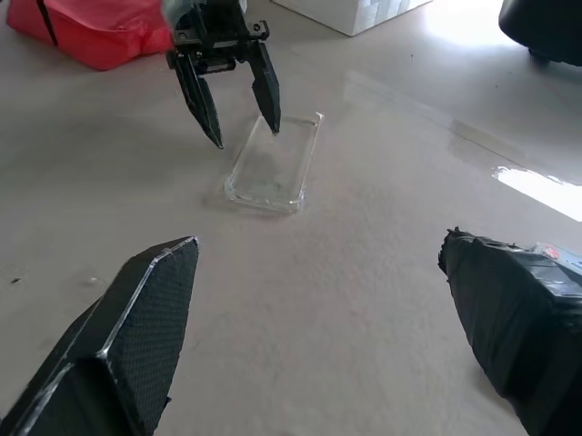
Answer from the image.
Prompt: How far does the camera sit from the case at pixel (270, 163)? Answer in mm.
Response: It's about 295 millimeters away.

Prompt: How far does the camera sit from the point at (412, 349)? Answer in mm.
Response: It's about 199 millimeters away.

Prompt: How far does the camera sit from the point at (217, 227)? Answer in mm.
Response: It's about 252 millimeters away.

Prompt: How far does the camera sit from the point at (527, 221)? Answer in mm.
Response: It's about 259 millimeters away.

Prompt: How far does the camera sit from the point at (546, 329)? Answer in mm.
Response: It's about 62 millimeters away.

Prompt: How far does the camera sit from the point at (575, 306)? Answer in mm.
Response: It's about 61 millimeters away.

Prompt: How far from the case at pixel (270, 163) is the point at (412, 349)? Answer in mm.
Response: I'd say 174 millimeters.

